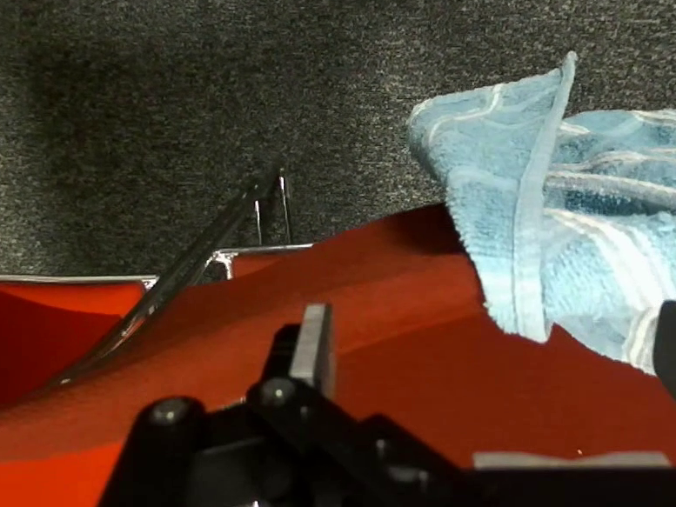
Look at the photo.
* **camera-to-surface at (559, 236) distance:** 18.0 centimetres.
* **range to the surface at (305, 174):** 94.2 centimetres.
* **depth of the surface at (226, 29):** 89.0 centimetres.
